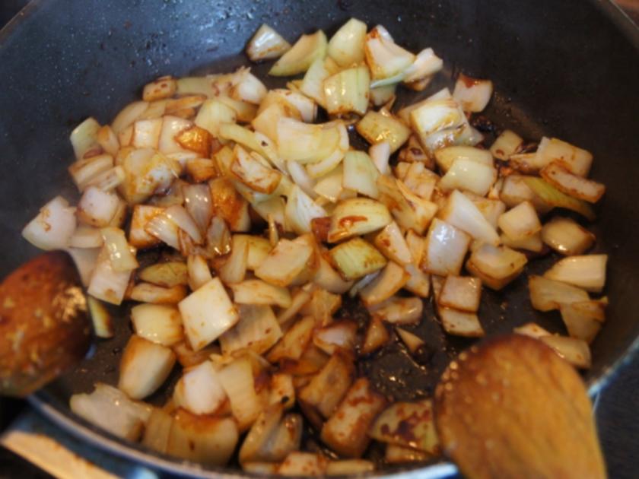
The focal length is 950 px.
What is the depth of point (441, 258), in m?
0.354
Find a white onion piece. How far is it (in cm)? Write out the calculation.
Position in the image: (112, 411)
Edge pixels: (71, 396), (144, 423)
Size in the image = √((144 − 71)² + (423 − 396)²) = 78 px
Actual size ≈ 2.6 cm
Depth = focal length × actual size ÷ size in the image = 950 × 2.6 ÷ 78 = 31.7 cm
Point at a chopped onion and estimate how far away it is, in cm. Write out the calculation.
Position in the image: (353, 420)
Edge pixels: (338, 452), (370, 382)
Size in the image = √((370 − 338)² + (452 − 382)²) = 77 px
Actual size ≈ 2.5 cm
Depth = focal length × actual size ÷ size in the image = 950 × 2.5 ÷ 77 = 30.8 cm
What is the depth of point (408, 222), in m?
0.361
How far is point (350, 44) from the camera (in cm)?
41.8
